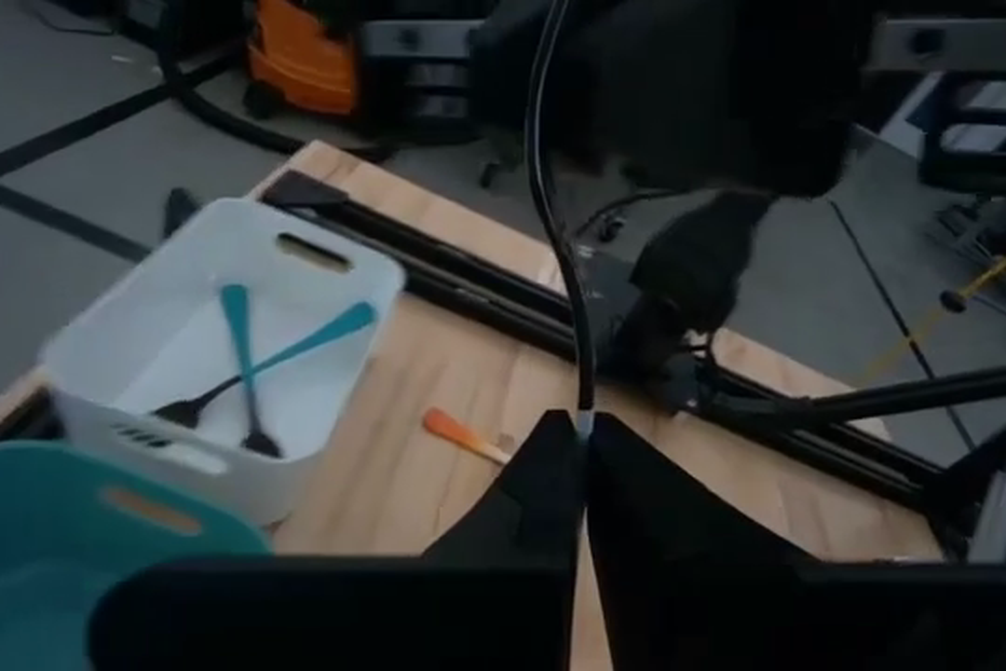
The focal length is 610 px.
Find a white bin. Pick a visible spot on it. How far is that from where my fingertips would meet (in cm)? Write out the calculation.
Where the fingertips would meet: at (588, 447), depth ≈ 11.0 cm
White bin: at (138, 355), depth ≈ 37.2 cm
Ahead = object depth − fingertip depth = 37.2 − 11.0 = 26.2 cm
Right of the fingertips ≈ -25.5 cm
Down from the fingertips ≈ -1.1 cm
Total distance = √(ahead² + right² + down²) = √(26.2² + (-25.5)² + (-1.1)²) = 36.6 cm
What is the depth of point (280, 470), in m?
0.30
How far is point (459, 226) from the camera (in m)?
0.66
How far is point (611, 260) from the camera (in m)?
0.66
